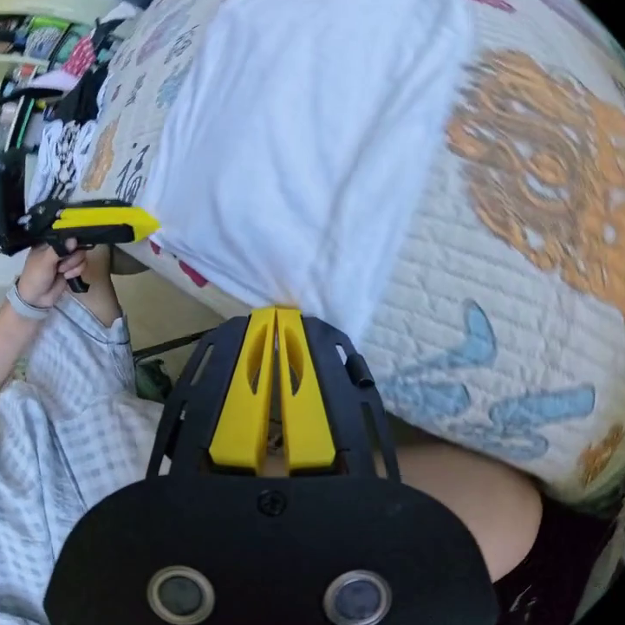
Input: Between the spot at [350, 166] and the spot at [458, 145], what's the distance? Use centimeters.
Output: 6.8cm.
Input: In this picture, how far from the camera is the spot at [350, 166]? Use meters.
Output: 0.132m.
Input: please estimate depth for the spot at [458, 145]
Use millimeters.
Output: 110mm.
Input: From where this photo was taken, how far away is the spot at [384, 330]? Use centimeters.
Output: 14.8cm.
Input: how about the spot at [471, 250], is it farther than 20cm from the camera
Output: No.
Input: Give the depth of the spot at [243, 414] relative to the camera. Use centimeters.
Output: 6.7cm.
